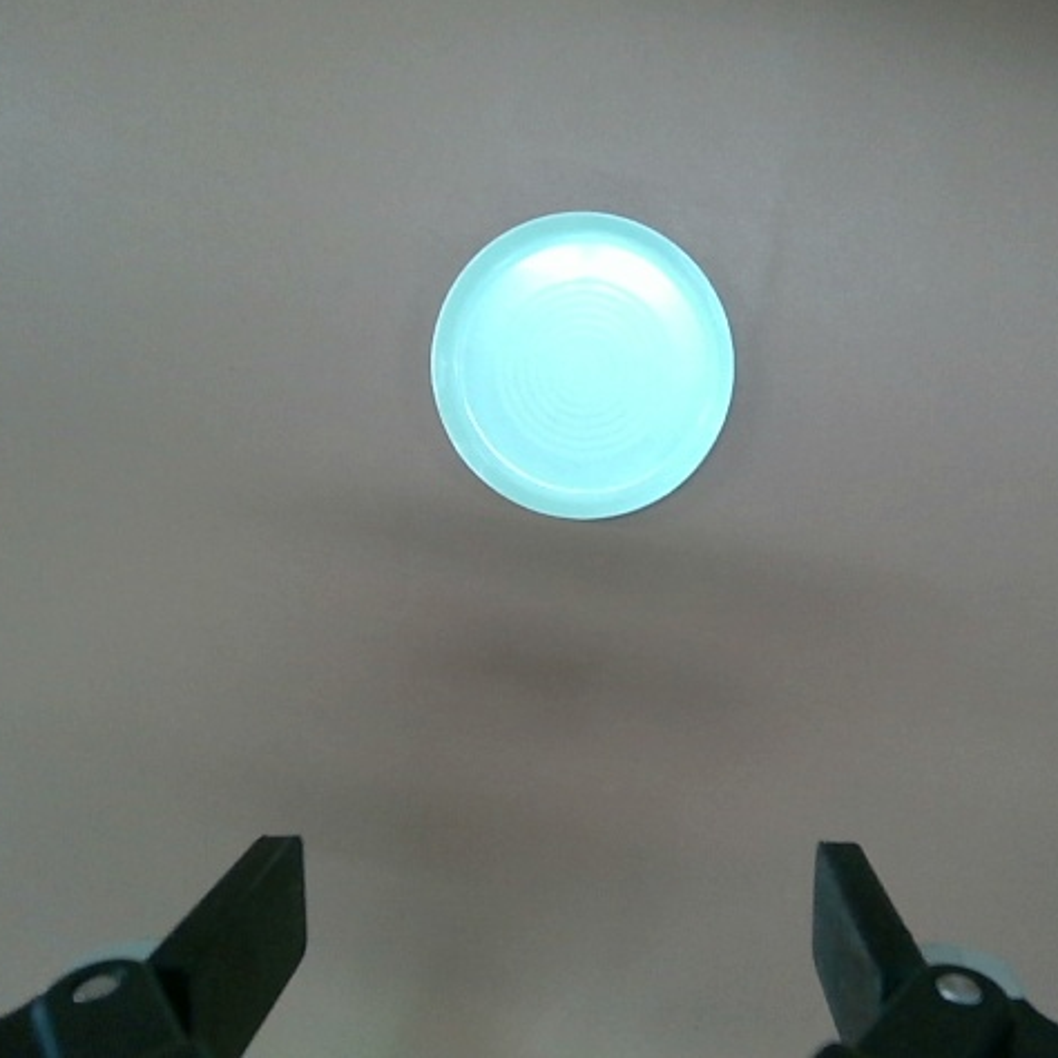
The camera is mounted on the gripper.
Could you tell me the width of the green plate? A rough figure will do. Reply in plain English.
From the image, the width of the green plate is estimated at 0.19 metres.
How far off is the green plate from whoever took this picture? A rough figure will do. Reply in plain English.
From the lens, the green plate is about 0.54 metres away.
